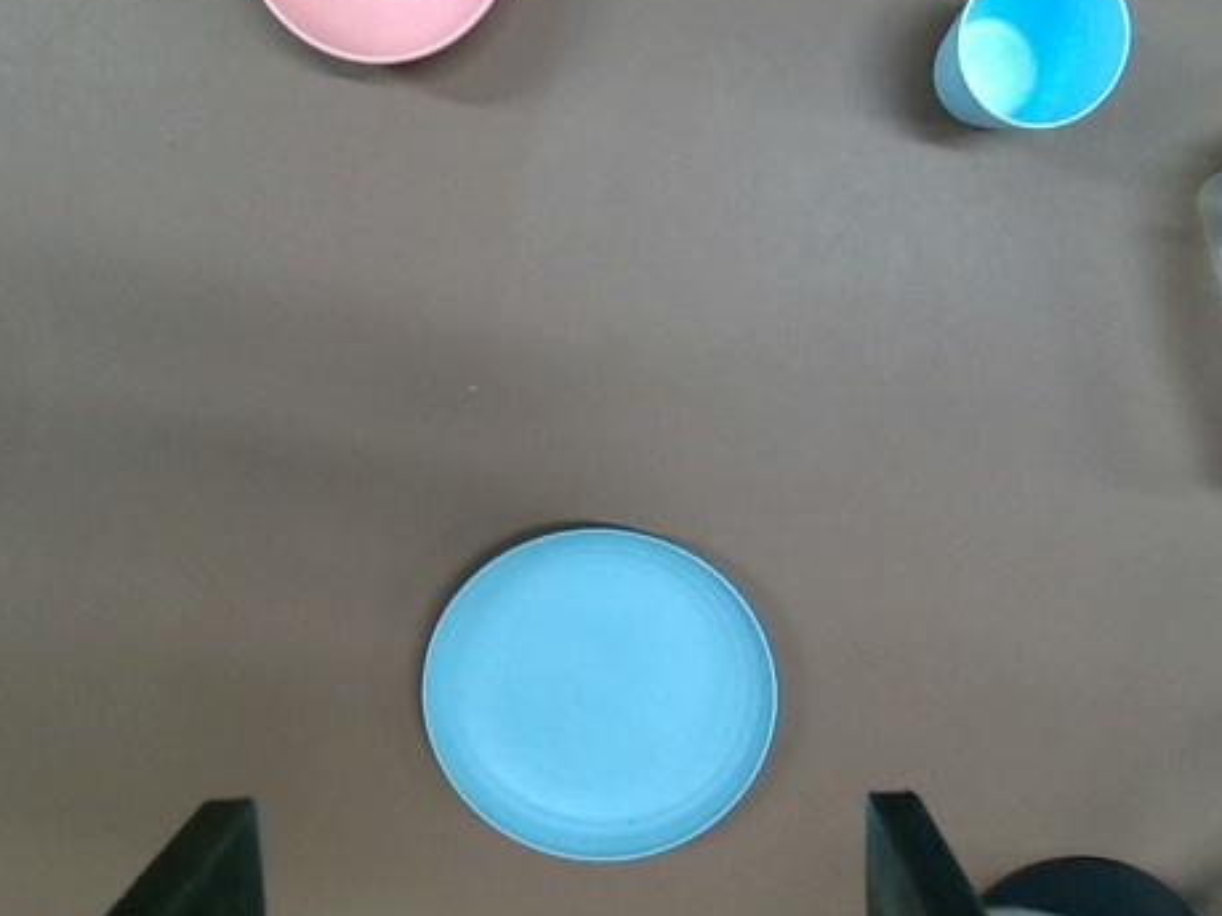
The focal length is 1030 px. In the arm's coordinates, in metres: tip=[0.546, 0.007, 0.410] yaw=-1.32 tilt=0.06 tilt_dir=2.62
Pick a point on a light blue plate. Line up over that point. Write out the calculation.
Light blue plate: at (603, 675)
Going straight down, the gripper lands at: (640, 419)
Gap right in the picture ≈ -0.023 m
Gap up in the picture ≈ -0.150 m
Picture right, in the arm's axes = (cos(yaw), sin(yaw)) = (cos(-1.32), sin(-1.32)) = (0.248, -0.969)
Picture up, in the arm's axes = (-sin(yaw), cos(yaw)) = (0.969, 0.248)
Move = gap right × picture right + gap up × picture up = -0.023 × (0.248, -0.969) + (-0.150) × (0.969, 0.248) = (-0.151, -0.015) m
New position = tip + move = (0.546, 0.007) + (-0.151, -0.015) = (0.395, -0.008) m
Distance to move = √((-0.151)² + (-0.015)²) = 0.152 m
Lined up already (within 0.02 m)? 0.152 ≥ 0.02, so no
